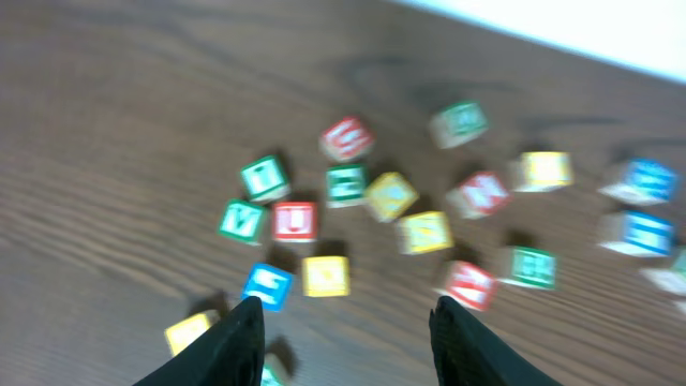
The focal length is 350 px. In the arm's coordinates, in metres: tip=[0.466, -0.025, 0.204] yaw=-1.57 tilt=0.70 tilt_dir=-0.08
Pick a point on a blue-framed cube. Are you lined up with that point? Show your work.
Blue-framed cube: pixel (270, 280)
Going straight down, the gripper lands at: (327, 291)
Error right in the image ≈ -0.045 m
Error up in the image ≈ 0.008 m
Image right, in the arm's axes = (cos(yaw), sin(yaw)) = (cos(-1.57), sin(-1.57)) = (0.001, -1.000)
Image up, in the arm's axes = (-sin(yaw), cos(yaw)) = (1.000, 0.001)
Move = error right × image right + error up × image up = -0.045 × (0.001, -1.000) + 0.008 × (1.000, 0.001) = (0.008, 0.045) m
New position = tip + move = (0.466, -0.025) + (0.008, 0.045) = (0.474, 0.020) m
Distance to move = √(0.008² + 0.045²) = 0.046 m
Lined up (within 0.02 m)? 0.046 ≥ 0.02, so no
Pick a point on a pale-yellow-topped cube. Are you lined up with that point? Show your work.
Pale-yellow-topped cube: pixel (325, 269)
Going straight down, the gripper lands at: (327, 291)
Error right in the image ≈ -0.002 m
Error up in the image ≈ 0.017 m
Image right, in the arm's axes = (cos(yaw), sin(yaw)) = (cos(-1.57), sin(-1.57)) = (0.001, -1.000)
Image up, in the arm's axes = (-sin(yaw), cos(yaw)) = (1.000, 0.001)
Move = error right × image right + error up × image up = -0.002 × (0.001, -1.000) + 0.017 × (1.000, 0.001) = (0.017, 0.002) m
New position = tip + move = (0.466, -0.025) + (0.017, 0.002) = (0.483, -0.023) m
Distance to move = √(0.017² + 0.002²) = 0.017 m
Lined up (within 0.02 m)? 0.017 < 0.02, so yes
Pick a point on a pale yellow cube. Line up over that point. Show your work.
Pale yellow cube: pixel (424, 226)
Going straight down, the gripper lands at: (327, 291)
Error right in the image ≈ 0.078 m
Error up in the image ≈ 0.052 m
Image right, in the arm's axes = (cos(yaw), sin(yaw)) = (cos(-1.57), sin(-1.57)) = (0.001, -1.000)
Image up, in the arm's axes = (-sin(yaw), cos(yaw)) = (1.000, 0.001)
Move = error right × image right + error up × image up = 0.078 × (0.001, -1.000) + 0.052 × (1.000, 0.001) = (0.052, -0.078) m
New position = tip + move = (0.466, -0.025) + (0.052, -0.078) = (0.518, -0.103) m
Distance to move = √(0.052² + (-0.078)²) = 0.094 m
Lined up to begin with (within 0.02 m)? 0.094 ≥ 0.02, so no
